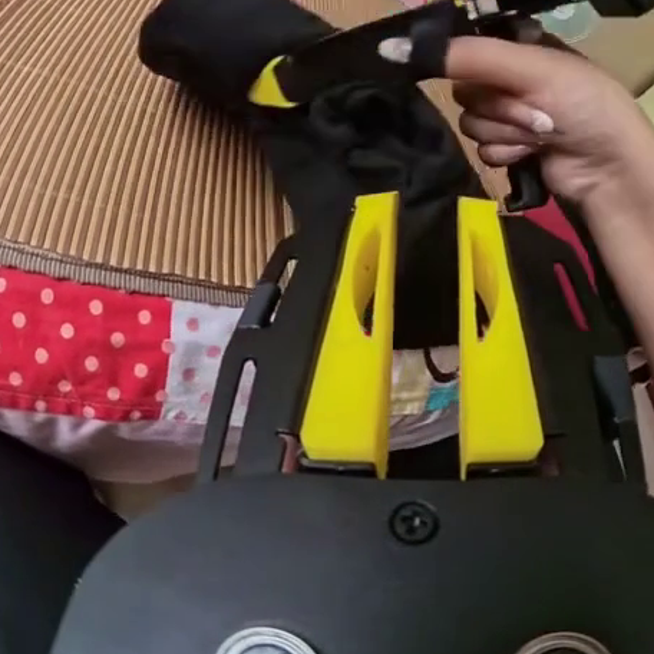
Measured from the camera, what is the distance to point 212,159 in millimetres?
303

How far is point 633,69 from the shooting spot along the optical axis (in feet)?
5.27

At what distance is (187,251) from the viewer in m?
0.27

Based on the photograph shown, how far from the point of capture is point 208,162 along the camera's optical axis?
0.988 ft

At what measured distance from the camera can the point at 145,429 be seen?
269 millimetres

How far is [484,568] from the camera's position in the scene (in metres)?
0.05

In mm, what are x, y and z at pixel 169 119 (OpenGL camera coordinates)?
(-135, 154, -291)

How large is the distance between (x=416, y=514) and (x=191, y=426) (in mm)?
247

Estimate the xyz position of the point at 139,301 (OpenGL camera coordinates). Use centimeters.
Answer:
(-11.5, 1.0, -24.3)

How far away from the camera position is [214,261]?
0.28m

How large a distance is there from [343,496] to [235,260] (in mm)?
248

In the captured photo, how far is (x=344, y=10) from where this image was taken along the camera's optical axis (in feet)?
1.80

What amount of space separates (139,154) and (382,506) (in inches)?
11.63

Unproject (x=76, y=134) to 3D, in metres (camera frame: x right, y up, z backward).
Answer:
(-0.186, 0.118, -0.244)

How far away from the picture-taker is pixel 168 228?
267 mm

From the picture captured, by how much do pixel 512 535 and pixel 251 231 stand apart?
28.4 cm
